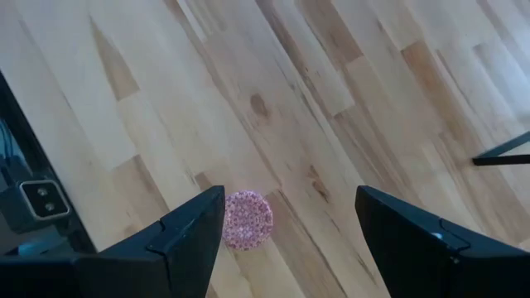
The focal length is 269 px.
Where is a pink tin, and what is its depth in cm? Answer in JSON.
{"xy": [247, 219], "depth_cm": 28.0}
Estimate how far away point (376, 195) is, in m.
0.095
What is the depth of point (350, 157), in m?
0.333
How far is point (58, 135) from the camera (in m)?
0.318
